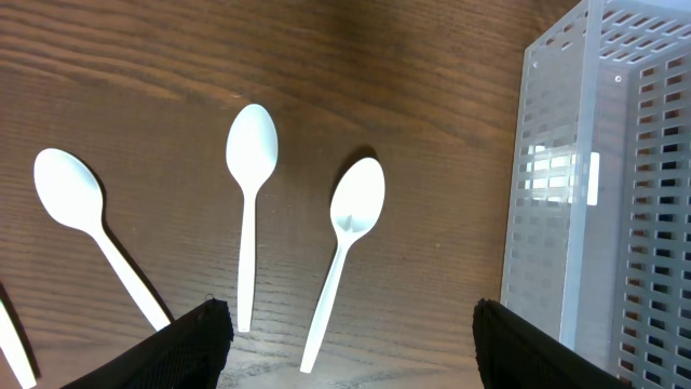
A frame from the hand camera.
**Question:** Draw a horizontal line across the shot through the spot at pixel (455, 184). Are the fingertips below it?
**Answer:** yes

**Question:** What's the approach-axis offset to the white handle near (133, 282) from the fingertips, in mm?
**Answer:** roughly 126 millimetres

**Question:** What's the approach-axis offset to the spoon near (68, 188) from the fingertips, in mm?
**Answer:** roughly 151 millimetres

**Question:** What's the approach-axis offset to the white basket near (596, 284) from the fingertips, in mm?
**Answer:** roughly 166 millimetres

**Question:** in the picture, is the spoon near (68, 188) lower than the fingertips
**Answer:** no

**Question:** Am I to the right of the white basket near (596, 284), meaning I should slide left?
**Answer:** no

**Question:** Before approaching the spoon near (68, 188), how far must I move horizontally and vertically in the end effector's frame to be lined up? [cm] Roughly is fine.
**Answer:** 20 centimetres to the left, 3 centimetres down

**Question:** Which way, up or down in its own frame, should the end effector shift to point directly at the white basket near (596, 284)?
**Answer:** down

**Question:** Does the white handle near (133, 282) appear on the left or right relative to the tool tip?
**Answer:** left

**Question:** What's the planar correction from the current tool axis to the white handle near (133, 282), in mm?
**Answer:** 154 millimetres to the left, 94 millimetres down

